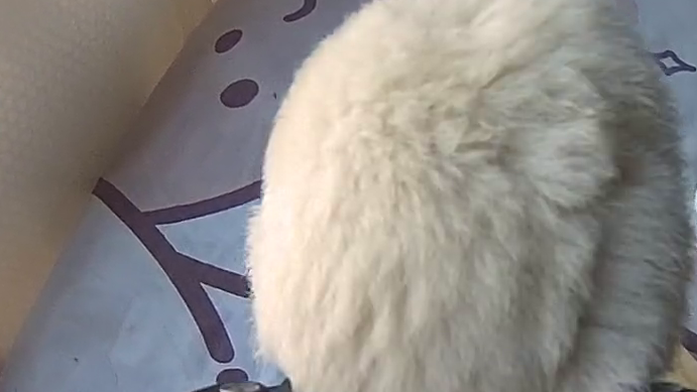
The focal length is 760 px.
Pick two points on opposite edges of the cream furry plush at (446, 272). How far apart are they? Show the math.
True span ≈ 7.0 cm
Edge pixels: (251, 279), (689, 264)
Apparent span = √((689 - 251)² + (279 - 264)²) = 438 px
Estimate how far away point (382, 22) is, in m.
0.13
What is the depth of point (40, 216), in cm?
38.0
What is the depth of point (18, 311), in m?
0.37
